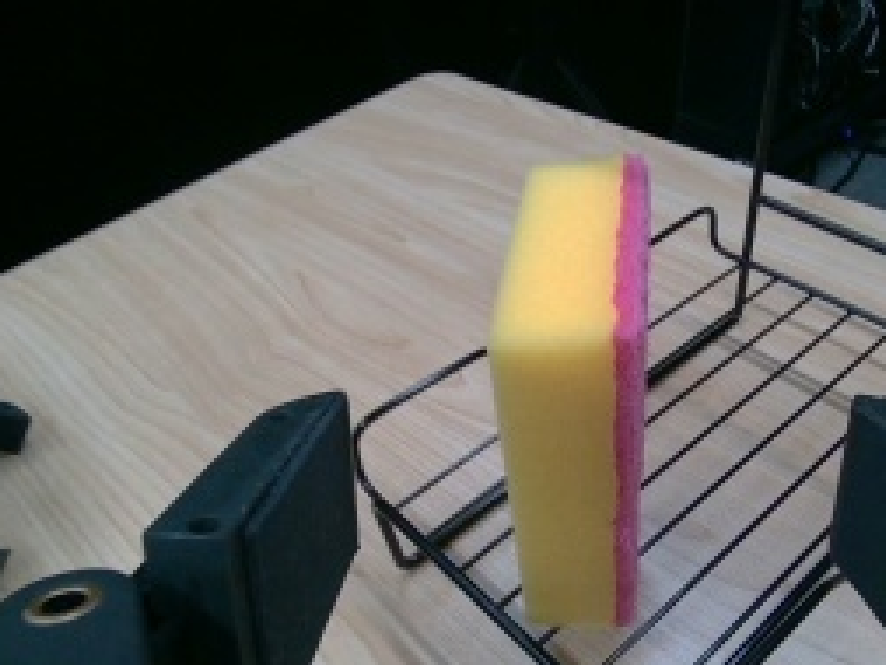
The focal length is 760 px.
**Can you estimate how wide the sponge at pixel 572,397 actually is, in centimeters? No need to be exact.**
3 cm.

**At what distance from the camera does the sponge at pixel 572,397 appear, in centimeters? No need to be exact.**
15 cm.

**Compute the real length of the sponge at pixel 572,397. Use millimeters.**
120 mm.

